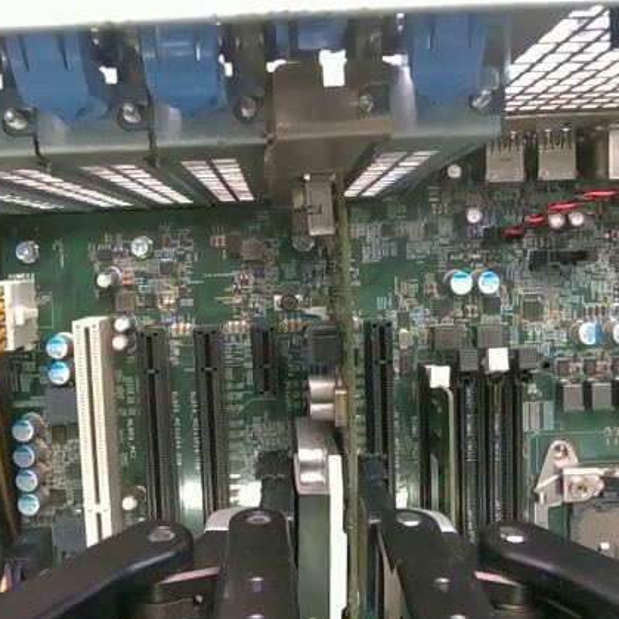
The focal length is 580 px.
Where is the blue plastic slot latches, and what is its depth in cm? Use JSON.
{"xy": [185, 70], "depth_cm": 8.8}
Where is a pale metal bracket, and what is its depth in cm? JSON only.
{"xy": [315, 203], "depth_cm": 15.2}
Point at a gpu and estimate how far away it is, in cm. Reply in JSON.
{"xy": [318, 500], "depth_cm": 13.2}
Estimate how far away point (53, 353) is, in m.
0.206
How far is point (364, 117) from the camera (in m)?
0.101
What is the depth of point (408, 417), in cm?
21.4
